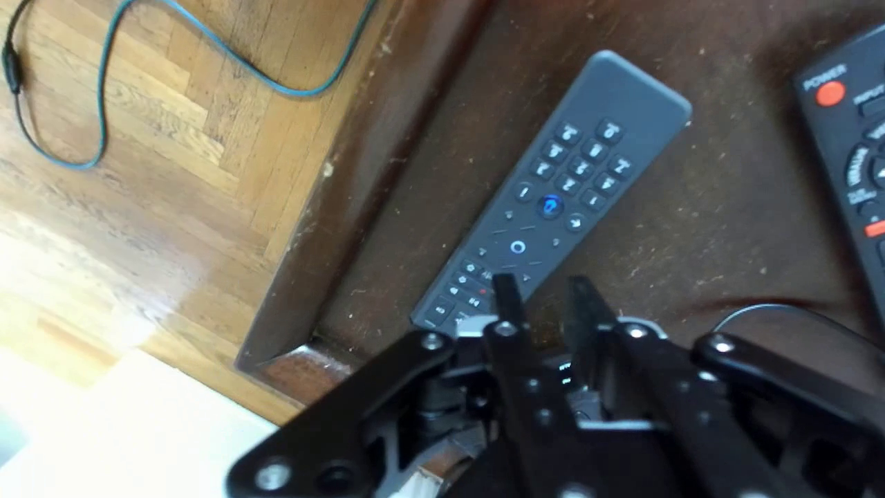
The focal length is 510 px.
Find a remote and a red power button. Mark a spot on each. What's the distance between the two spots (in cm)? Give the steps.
Remote: pixel (619, 116), depth ≈ 20.2 cm
Red power button: pixel (831, 92), depth ≈ 18.6 cm
Difference across the image ≈ 7.2 cm
Depth difference = 20.2 - 18.6 = 1.6 cm
Total distance = sqrt(difference across the image^2 + depth difference^2) = sqrt(7.2^2 + 1.6^2) = 7.4 cm
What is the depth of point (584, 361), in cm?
14.7
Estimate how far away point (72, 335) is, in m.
1.451
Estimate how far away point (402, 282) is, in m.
0.295
